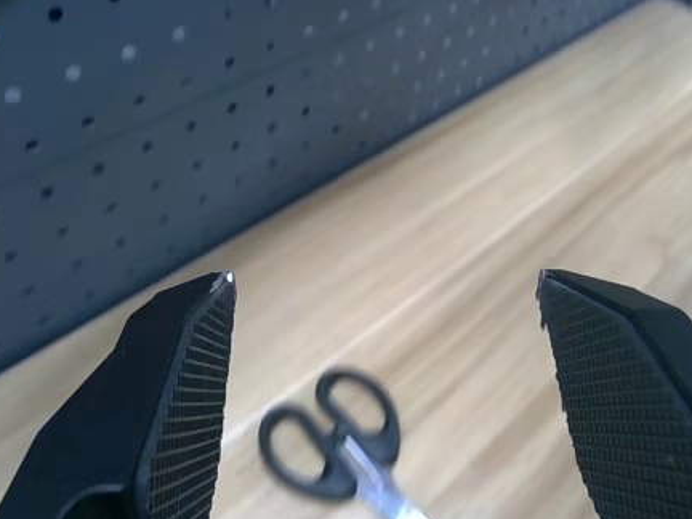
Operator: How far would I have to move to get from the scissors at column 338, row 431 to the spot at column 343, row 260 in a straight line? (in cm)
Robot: Approx. 10.1 cm
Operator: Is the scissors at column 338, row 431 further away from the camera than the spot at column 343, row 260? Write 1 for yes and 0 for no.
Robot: 0
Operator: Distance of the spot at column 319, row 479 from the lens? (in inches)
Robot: Approx. 11.0 in
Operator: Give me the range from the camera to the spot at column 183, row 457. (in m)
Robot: Approx. 0.073 m
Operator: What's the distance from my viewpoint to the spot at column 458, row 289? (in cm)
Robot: Approx. 35.0 cm
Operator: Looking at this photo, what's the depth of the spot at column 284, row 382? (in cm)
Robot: Approx. 30.8 cm
